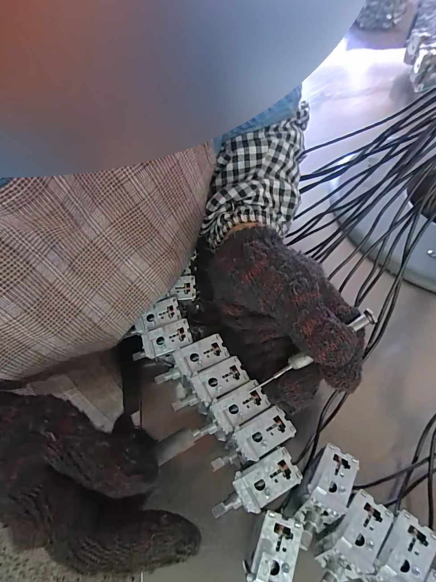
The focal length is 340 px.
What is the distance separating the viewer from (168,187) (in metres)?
0.238

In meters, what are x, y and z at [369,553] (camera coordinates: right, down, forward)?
(0.080, 0.138, 0.166)

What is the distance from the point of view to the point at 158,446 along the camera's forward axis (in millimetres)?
198

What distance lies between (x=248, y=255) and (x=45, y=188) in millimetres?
129

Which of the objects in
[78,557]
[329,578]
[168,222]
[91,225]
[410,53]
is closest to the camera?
[78,557]

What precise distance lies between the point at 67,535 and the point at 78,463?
31mm

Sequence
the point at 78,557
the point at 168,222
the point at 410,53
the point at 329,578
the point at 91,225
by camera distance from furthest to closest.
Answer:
the point at 410,53 > the point at 168,222 > the point at 91,225 > the point at 329,578 > the point at 78,557

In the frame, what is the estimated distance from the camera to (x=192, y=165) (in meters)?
0.251

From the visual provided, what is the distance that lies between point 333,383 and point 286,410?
0.036 m

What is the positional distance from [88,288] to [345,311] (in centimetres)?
17.5

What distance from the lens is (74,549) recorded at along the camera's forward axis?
0.147 metres

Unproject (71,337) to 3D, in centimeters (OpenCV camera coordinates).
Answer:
(-9.9, 3.2, 22.5)

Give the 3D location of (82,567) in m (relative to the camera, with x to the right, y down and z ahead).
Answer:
(-0.063, 0.128, 0.146)

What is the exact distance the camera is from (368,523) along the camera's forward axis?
17.5cm

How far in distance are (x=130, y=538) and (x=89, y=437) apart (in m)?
0.053

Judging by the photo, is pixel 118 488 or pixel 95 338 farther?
pixel 95 338

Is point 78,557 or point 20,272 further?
point 20,272

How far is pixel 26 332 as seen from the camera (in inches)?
8.07

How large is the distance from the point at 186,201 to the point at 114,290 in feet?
0.278

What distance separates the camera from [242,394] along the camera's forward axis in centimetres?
22.4

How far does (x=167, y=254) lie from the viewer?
25.6 cm

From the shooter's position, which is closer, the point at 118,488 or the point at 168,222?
the point at 118,488

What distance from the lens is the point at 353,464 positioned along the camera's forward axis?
197 mm
